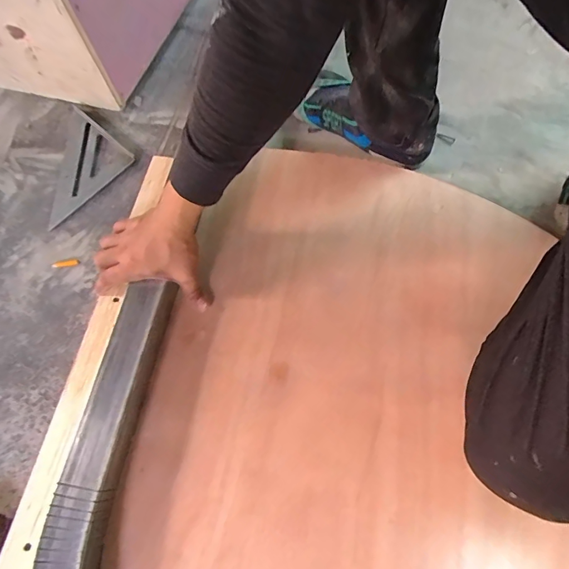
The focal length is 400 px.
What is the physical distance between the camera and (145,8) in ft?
2.065

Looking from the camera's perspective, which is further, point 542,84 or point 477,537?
point 542,84

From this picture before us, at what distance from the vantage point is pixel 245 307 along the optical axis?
1.743 feet

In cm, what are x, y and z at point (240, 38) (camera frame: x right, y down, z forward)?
(-3.7, -20.8, 34.0)

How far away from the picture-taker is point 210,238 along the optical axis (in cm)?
56.2

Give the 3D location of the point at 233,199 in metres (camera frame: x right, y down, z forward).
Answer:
(-0.074, -0.123, 0.581)

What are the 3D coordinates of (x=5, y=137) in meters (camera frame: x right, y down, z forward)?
(-0.472, -0.248, 0.680)

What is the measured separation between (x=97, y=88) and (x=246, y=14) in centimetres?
50.6

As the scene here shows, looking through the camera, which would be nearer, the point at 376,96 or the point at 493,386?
the point at 493,386

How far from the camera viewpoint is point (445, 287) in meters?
0.521

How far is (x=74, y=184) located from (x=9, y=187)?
115mm

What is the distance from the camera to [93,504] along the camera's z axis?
40.9 centimetres

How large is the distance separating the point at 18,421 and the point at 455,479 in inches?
20.86

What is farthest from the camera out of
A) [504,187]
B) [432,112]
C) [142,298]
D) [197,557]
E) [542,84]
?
[542,84]

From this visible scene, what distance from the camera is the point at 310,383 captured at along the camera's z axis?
1.602 ft

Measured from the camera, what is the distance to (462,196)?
579 millimetres

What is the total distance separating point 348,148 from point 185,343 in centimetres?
44.1

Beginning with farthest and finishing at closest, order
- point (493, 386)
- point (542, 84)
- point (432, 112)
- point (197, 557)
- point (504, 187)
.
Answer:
point (542, 84), point (504, 187), point (432, 112), point (197, 557), point (493, 386)

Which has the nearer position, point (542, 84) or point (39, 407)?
point (39, 407)

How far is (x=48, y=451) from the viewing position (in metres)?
0.463

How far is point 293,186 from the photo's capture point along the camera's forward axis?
594 mm

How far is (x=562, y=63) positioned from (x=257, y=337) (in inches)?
27.35

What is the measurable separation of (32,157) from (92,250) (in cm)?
21.6
